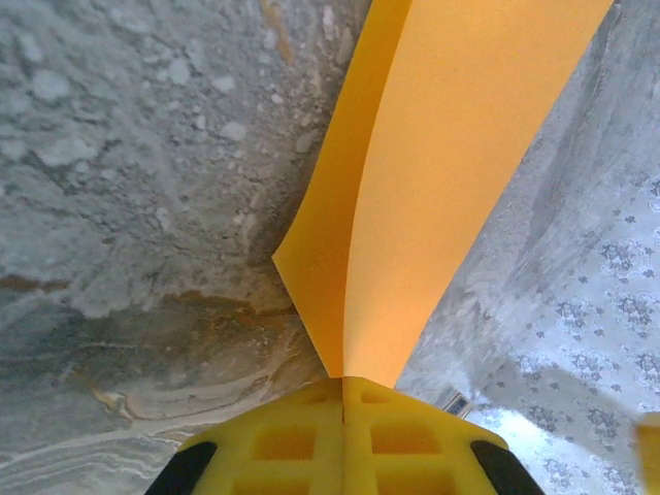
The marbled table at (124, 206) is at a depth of 57 millimeters.
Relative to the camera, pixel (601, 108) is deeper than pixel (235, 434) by 134 millimeters.
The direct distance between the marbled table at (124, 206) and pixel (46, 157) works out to 12 millimeters.
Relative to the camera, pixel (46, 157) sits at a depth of 47 millimeters.
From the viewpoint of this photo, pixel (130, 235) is 61 millimeters away.
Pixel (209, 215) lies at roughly 69 millimeters from the camera.
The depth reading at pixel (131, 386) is 80 millimeters.
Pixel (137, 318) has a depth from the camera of 71 millimeters.
